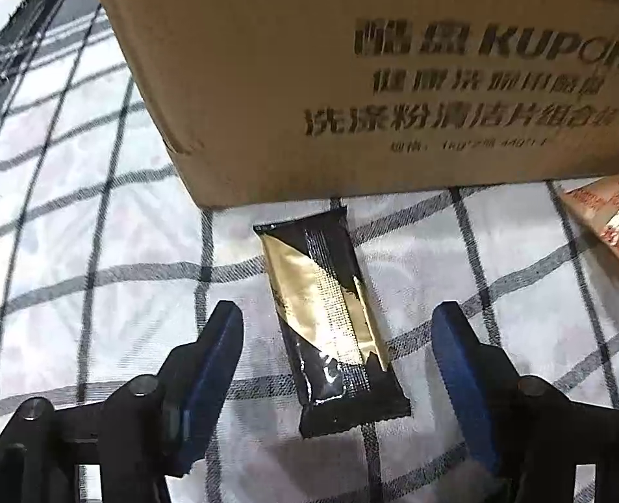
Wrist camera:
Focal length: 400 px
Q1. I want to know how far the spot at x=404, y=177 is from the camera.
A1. 164 millimeters

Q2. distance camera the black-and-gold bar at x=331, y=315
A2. 149 millimeters

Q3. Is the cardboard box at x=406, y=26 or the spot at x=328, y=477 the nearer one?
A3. the cardboard box at x=406, y=26

